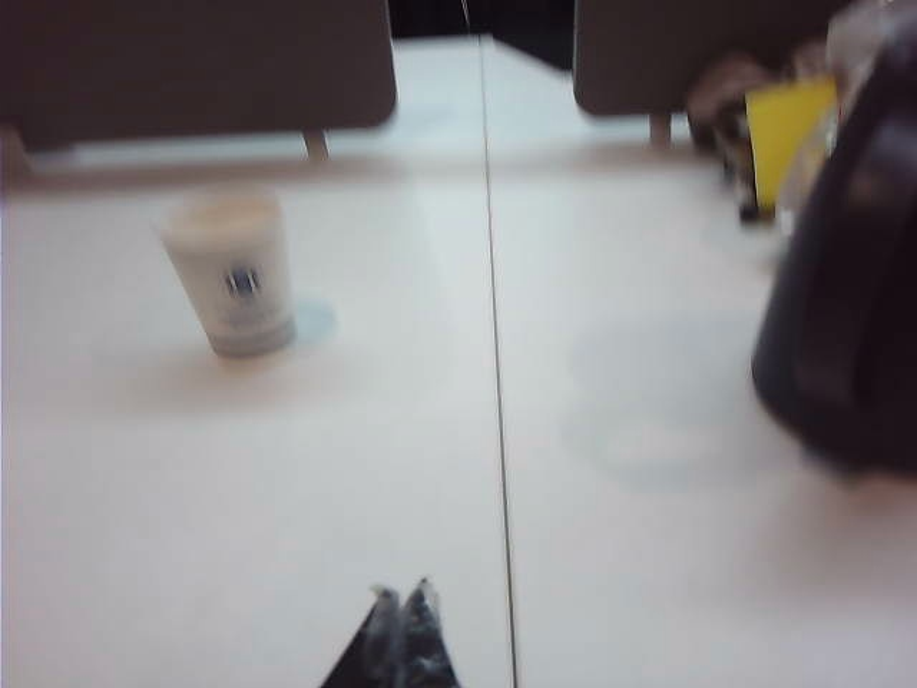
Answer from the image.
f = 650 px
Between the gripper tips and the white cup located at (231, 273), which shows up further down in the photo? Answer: In the photo, the gripper tips appear further down.
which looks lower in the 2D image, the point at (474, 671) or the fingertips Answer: In the 2D image, the point at (474, 671) appears lower than the fingertips.
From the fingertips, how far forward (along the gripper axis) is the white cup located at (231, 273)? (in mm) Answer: I'd say 271 millimeters.
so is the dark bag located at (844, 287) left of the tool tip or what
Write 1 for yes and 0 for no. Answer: 0
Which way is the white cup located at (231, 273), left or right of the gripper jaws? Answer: Pretty sure it's left.
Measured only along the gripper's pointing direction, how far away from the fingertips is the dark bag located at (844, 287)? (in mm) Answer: Approximately 178 millimeters.
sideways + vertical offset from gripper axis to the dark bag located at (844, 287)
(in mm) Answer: It's 158 millimeters right and 38 millimeters down in the gripper's frame.
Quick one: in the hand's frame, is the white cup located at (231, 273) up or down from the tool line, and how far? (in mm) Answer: Move 79 millimeters down.
